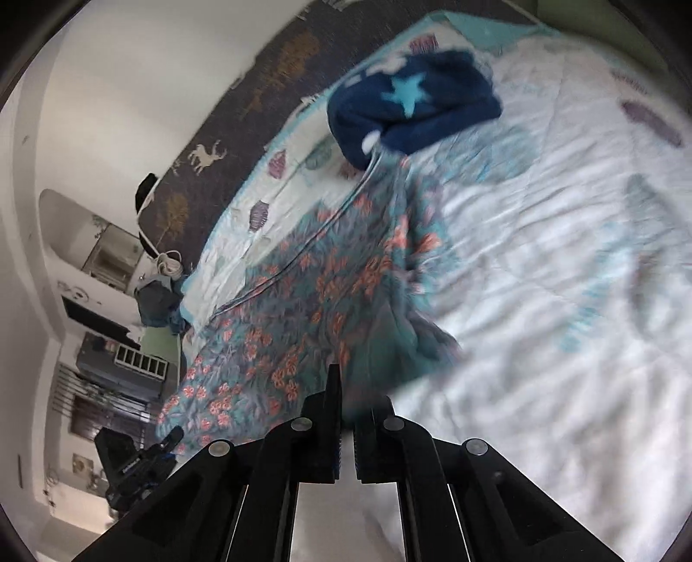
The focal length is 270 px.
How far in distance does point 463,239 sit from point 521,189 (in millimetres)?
66

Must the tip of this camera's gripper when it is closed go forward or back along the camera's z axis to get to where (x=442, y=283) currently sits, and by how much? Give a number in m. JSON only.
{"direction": "forward", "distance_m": 0.039}

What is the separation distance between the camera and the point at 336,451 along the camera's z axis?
0.069 meters

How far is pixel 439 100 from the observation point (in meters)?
0.199

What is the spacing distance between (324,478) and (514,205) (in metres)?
0.200

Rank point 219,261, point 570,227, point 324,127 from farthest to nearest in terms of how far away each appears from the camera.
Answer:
point 219,261 > point 324,127 > point 570,227

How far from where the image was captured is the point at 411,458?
0.061 metres

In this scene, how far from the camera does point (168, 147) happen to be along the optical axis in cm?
100.8

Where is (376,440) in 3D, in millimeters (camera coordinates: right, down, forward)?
(9, 42, 73)

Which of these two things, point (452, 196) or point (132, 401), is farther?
point (132, 401)

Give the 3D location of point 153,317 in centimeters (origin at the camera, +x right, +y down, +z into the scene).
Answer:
(-98.2, 7.1, 109.3)

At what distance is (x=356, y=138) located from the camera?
25.7 cm

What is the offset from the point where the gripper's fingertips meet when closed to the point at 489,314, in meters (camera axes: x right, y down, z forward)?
(0.083, -0.030, 0.013)

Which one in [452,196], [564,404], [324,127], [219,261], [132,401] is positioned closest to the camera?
[564,404]

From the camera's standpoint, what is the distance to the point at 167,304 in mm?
1100

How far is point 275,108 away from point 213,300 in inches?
27.89

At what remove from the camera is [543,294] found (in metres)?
0.122

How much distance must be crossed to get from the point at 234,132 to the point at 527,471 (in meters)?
1.237

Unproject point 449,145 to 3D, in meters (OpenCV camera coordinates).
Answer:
(0.109, -0.169, 0.233)

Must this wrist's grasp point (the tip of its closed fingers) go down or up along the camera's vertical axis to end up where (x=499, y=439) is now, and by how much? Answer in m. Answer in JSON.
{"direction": "down", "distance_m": 0.034}

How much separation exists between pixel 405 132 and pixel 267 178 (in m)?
0.610

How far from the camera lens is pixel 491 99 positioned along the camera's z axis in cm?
19.2

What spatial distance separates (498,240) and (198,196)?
1287 millimetres

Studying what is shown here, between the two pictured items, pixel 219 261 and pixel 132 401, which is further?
pixel 132 401

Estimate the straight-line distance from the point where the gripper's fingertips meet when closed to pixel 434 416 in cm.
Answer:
5.6

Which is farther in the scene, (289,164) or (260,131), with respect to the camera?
(260,131)

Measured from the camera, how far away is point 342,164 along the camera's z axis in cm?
40.0
